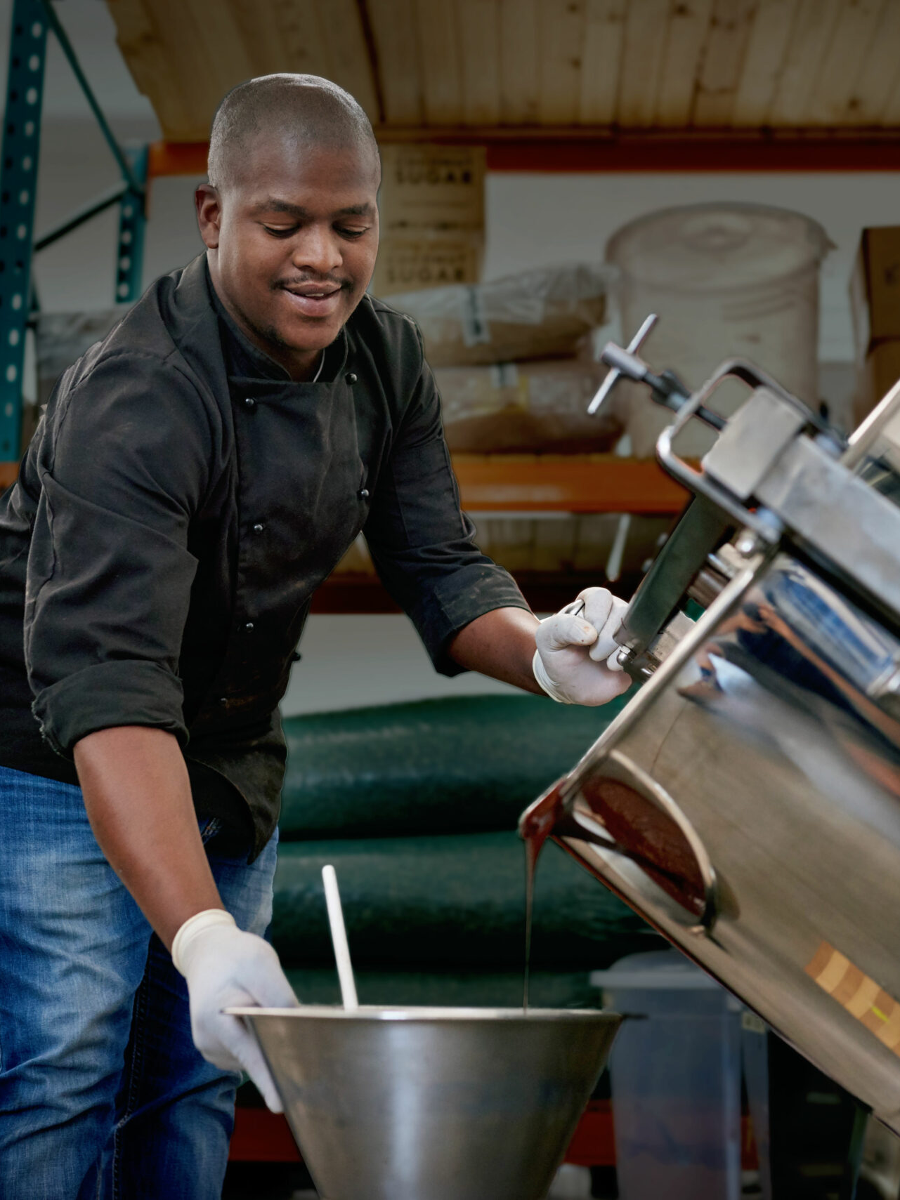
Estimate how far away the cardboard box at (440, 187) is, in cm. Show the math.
Edge pixels: (381, 187), (484, 187)
Physical span ≈ 17.8 cm
Span in the image = 484 - 381 = 103 px
Focal length ≈ 1400 px
Distance = focal length * physical span / span in the image = 1400 * 17.8 / 103 = 241.9 cm
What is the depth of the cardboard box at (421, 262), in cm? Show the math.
Edge pixels: (376, 263), (482, 261)
Physical span ≈ 17.9 cm
Span in the image = sqrt((482 - 376)^2 + (263 - 261)^2) = 106 px
Distance = focal length * physical span / span in the image = 1400 * 17.9 / 106 = 236.4 cm
